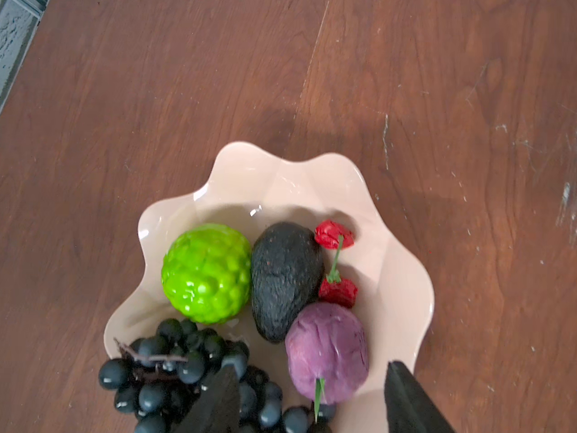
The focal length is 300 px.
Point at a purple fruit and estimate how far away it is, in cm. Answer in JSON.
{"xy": [326, 349], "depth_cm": 19.2}
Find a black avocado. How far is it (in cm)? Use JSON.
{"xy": [285, 279], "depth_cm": 22.5}
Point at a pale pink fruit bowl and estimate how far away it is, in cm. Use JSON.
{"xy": [271, 161], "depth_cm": 25.2}
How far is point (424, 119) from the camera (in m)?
0.282
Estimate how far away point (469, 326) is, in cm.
23.4
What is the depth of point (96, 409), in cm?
31.9
